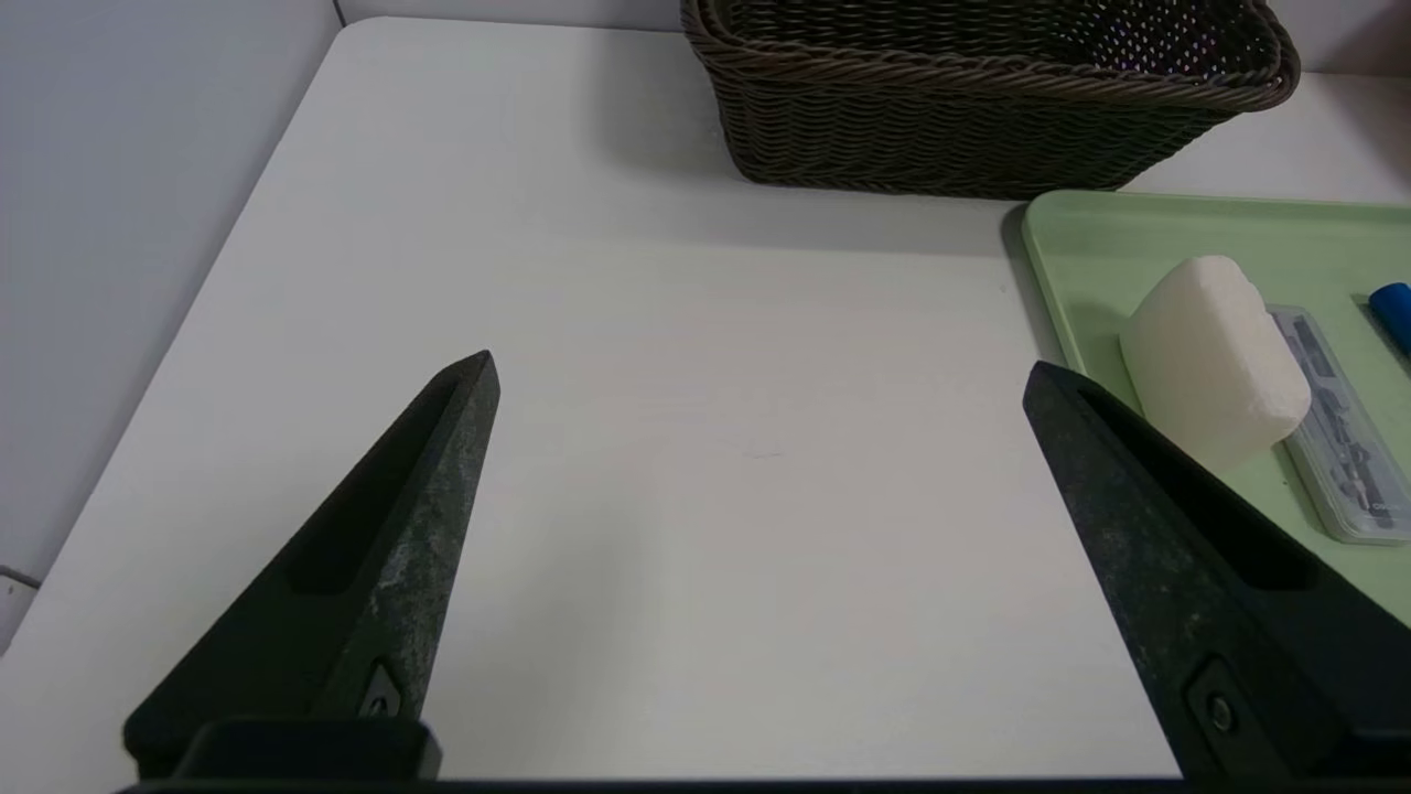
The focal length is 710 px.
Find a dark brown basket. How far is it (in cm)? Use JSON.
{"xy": [952, 97], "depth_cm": 32.9}
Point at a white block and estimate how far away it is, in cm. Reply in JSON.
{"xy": [1213, 367], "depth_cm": 29.0}
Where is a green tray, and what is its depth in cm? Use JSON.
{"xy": [1320, 251], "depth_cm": 40.4}
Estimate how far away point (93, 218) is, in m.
0.285
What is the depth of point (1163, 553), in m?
0.086
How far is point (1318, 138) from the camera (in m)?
0.473
